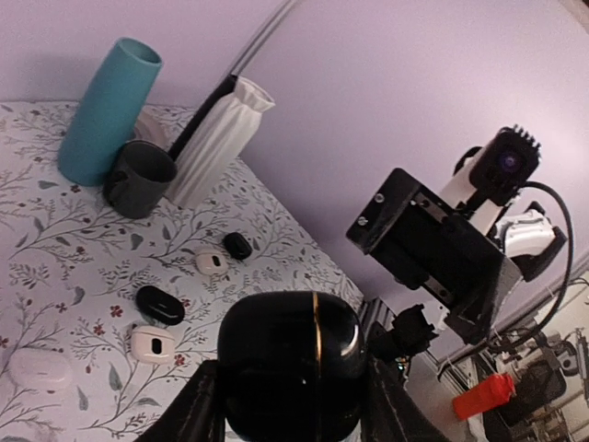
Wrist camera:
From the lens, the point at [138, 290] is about 35.0 centimeters away.
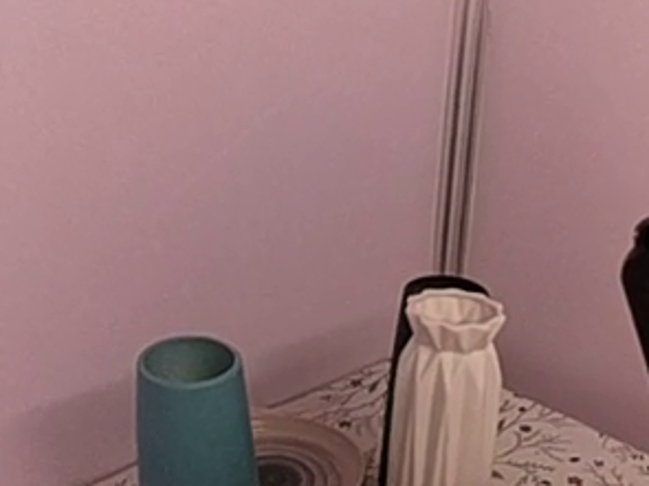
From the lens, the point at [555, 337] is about 87.9 centimeters away.
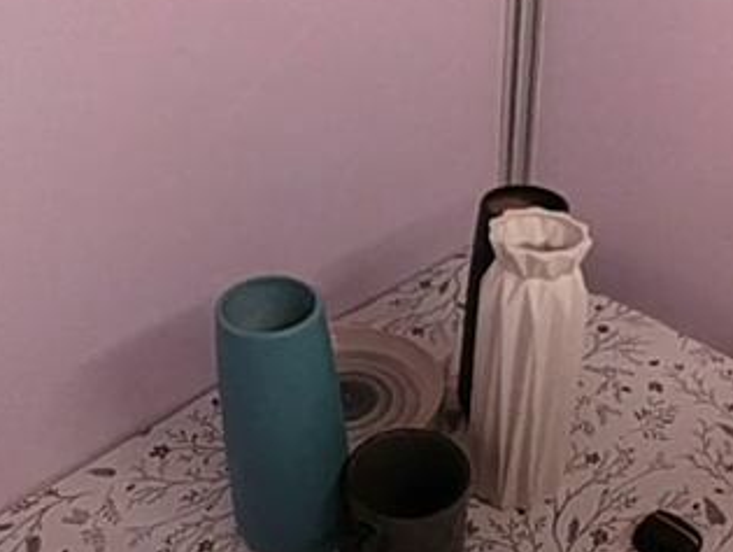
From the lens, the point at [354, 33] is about 74.0 centimeters away.
